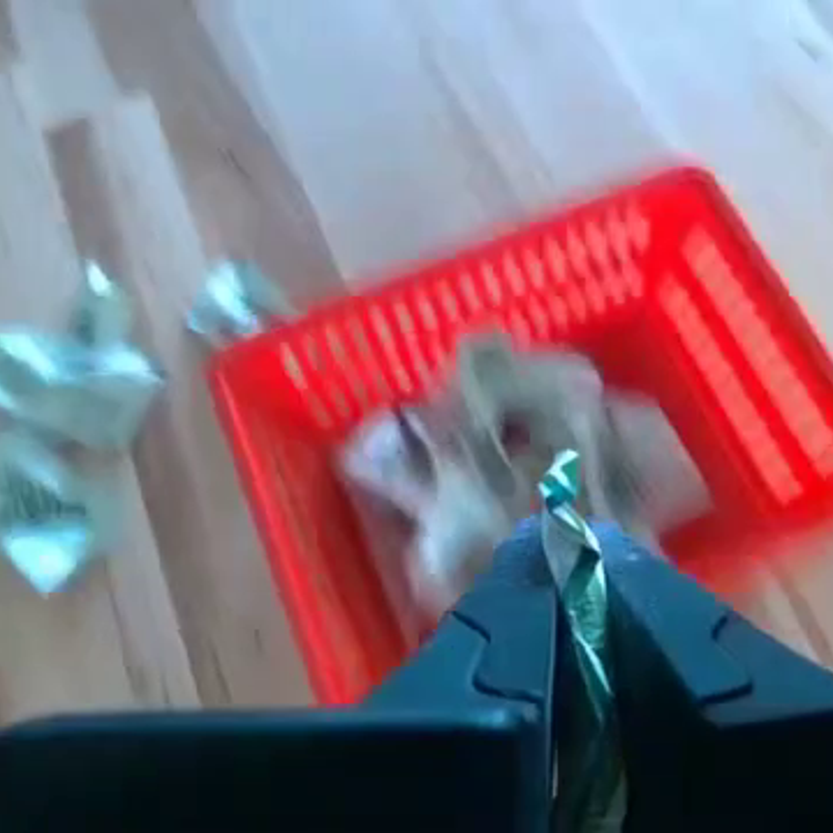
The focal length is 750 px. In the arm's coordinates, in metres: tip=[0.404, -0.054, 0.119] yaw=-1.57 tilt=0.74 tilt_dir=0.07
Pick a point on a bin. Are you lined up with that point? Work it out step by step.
Bin: at (681, 348)
Where the gripper would land if it went straight down: (558, 633)
Error right in the image ≈ 0.042 m
Error up in the image ≈ 0.089 m
Image right, in the arm's axes = (cos(yaw), sin(yaw)) = (cos(-1.57), sin(-1.57)) = (0.001, -1.000)
Image up, in the arm's axes = (-sin(yaw), cos(yaw)) = (1.000, 0.001)
Move = error right * image right + error up * image up = 0.042 * (0.001, -1.000) + 0.089 * (1.000, 0.001) = (0.089, -0.042) m
Goal = tip + move = (0.404, -0.054) + (0.089, -0.042) = (0.493, -0.096) m
Length of the move = sqrt(0.089^2 + (-0.042)^2) = 0.098 m
Lined up (within 0.02 m)? 0.098 >= 0.02, so no
